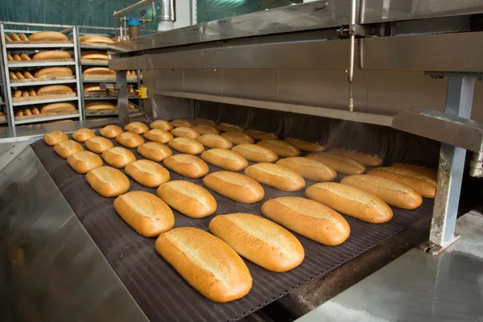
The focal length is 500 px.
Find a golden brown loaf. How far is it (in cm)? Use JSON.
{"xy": [206, 263], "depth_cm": 109.6}
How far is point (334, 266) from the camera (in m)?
1.12
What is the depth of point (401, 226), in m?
1.27
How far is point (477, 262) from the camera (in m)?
1.06
